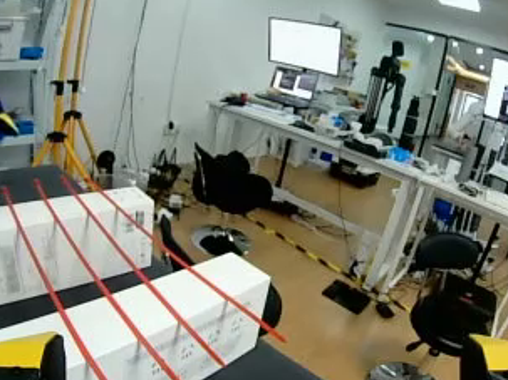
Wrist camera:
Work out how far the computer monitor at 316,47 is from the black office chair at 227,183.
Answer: 1194 millimeters
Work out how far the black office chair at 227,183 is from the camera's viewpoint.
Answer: 1915 millimeters
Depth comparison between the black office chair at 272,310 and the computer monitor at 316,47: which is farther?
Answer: the computer monitor
